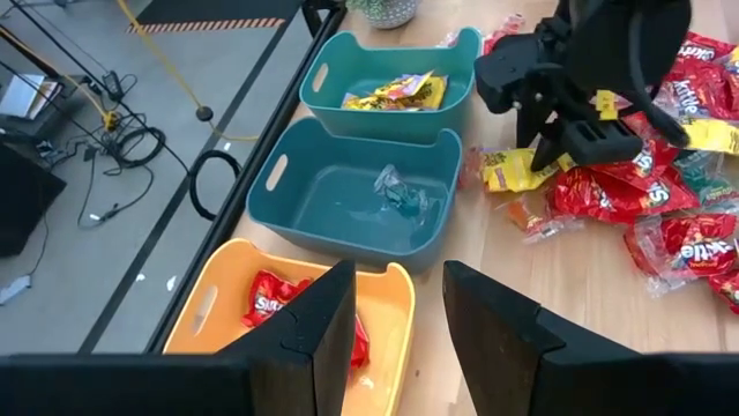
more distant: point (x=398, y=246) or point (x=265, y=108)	Point (x=265, y=108).
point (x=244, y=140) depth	1.85 m.
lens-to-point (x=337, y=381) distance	0.08 m.
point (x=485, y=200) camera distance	0.40 m.
